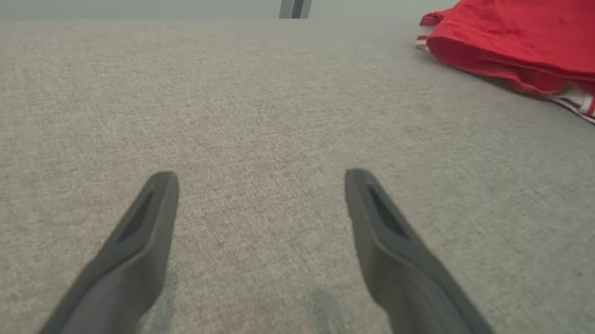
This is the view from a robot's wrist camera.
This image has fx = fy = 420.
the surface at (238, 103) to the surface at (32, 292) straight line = 0.129 m
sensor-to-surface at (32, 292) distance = 0.109 m
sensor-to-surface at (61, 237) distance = 0.125 m
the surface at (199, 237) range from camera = 0.137 m
